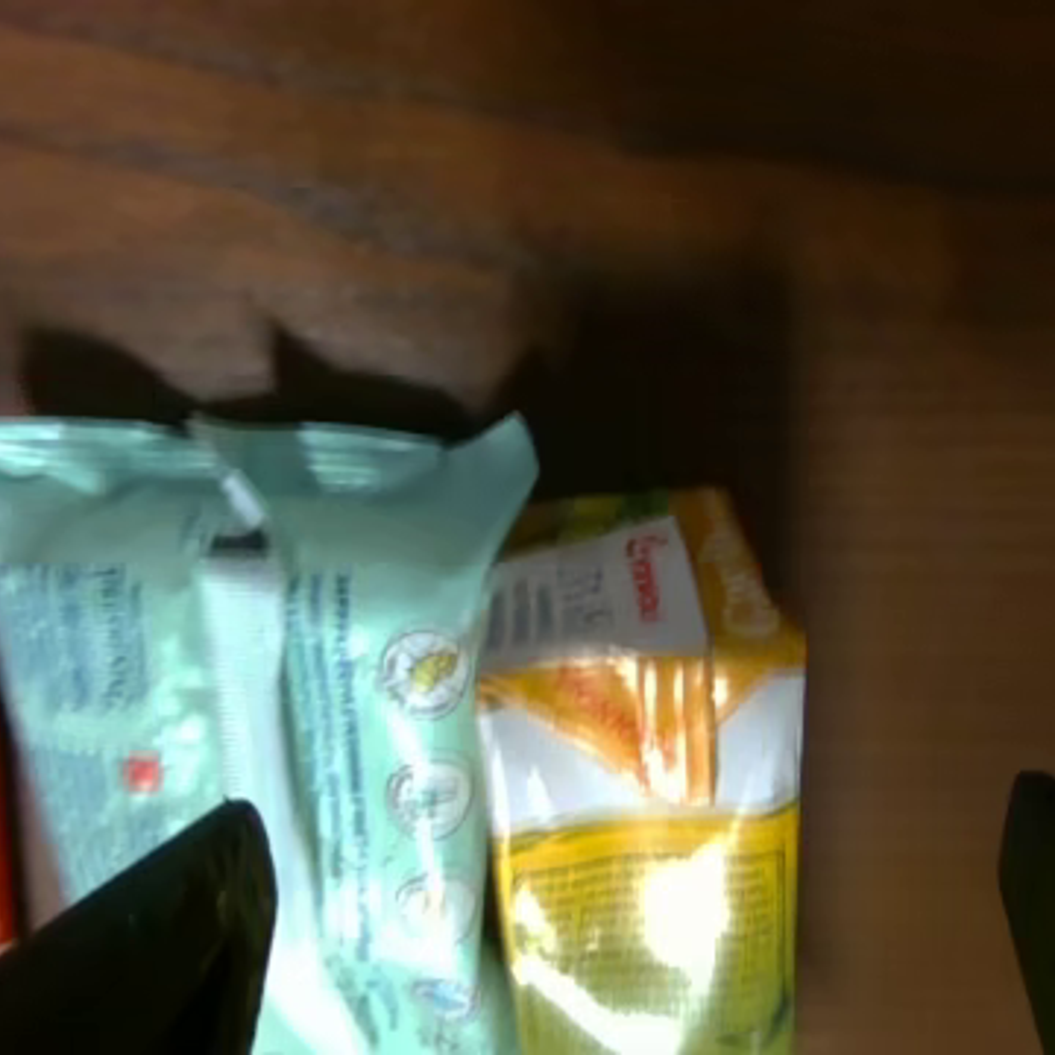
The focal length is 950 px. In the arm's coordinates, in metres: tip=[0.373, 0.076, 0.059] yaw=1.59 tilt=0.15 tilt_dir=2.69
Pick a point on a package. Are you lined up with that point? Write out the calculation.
Package: pixel (643, 649)
Going straight down, the gripper lands at: (602, 787)
Offset right in the image ≈ 0.004 m
Offset up in the image ≈ 0.017 m
Image right, in the arm's axes = (cos(yaw), sin(yaw)) = (cos(1.59), sin(1.59)) = (-0.019, 1.000)
Image up, in the arm's axes = (-sin(yaw), cos(yaw)) = (-1.000, -0.019)
Move = offset right × image right + offset up × image up = 0.004 × (-0.019, 1.000) + 0.017 × (-1.000, -0.019) = (-0.017, 0.004) m
Target = tip + move = (0.373, 0.076) + (-0.017, 0.004) = (0.356, 0.080) m
Length of the move = √((-0.017)² + 0.004²) = 0.017 m
Lined up (within 0.02 m)? 0.017 < 0.02, so yes
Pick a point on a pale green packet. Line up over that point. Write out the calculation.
Pale green packet: pixel (391, 511)
Going straight down, the gripper lands at: (602, 787)
Offset right in the image ≈ -0.028 m
Offset up in the image ≈ 0.024 m
Image right, in the arm's axes = (cos(yaw), sin(yaw)) = (cos(1.59), sin(1.59)) = (-0.019, 1.000)
Image up, in the arm's axes = (-sin(yaw), cos(yaw)) = (-1.000, -0.019)
Move = offset right × image right + offset up × image up = -0.028 × (-0.019, 1.000) + 0.024 × (-1.000, -0.019) = (-0.023, -0.028) m
Target = tip + move = (0.373, 0.076) + (-0.023, -0.028) = (0.350, 0.048) m
Length of the move = √((-0.023)² + (-0.028)²) = 0.036 m
Lined up already (within 0.02 m)? 0.036 ≥ 0.02, so no
